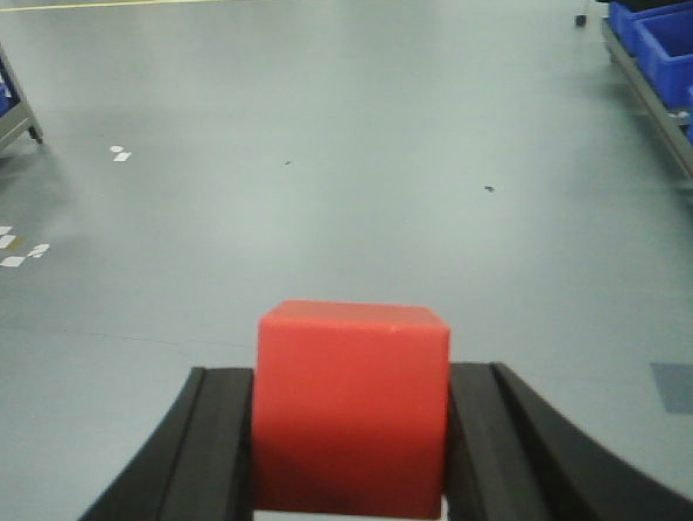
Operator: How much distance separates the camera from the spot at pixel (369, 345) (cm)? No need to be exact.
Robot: 10 cm
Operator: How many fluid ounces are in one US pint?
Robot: 16 fluid ounces
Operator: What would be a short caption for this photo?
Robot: Gripper holding a red block
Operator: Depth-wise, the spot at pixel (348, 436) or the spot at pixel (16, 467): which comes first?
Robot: The spot at pixel (348, 436)
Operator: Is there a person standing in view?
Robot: No, there is no person in view.
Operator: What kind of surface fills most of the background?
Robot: A smooth grey floor
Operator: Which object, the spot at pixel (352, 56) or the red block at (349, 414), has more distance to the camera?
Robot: The spot at pixel (352, 56)
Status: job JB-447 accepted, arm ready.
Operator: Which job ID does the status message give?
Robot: JB-447
